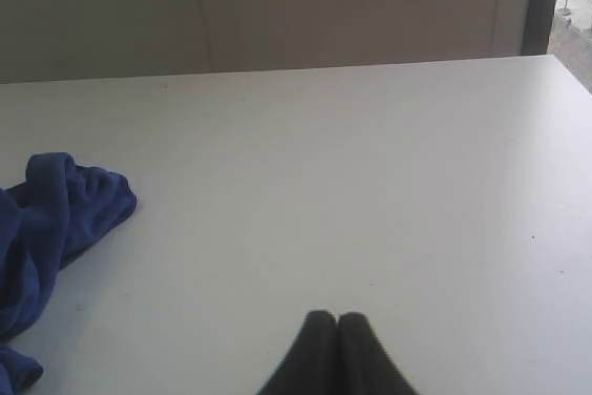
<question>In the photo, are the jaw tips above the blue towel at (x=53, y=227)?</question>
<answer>no</answer>
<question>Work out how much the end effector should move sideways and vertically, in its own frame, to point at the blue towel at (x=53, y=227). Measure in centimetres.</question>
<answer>20.1 left; 7.0 down</answer>
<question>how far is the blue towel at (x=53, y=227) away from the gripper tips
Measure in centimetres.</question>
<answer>33.1</answer>
